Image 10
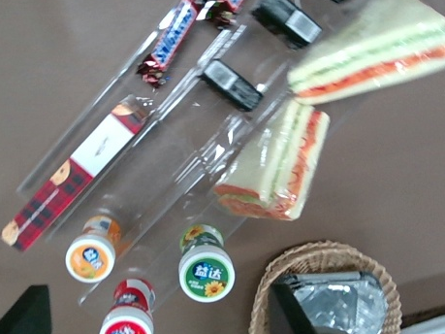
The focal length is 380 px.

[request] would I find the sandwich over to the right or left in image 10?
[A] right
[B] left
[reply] A
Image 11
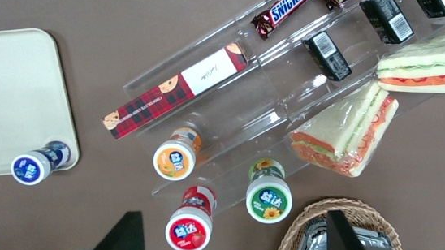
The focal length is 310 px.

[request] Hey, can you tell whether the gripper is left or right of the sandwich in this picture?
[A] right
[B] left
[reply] B
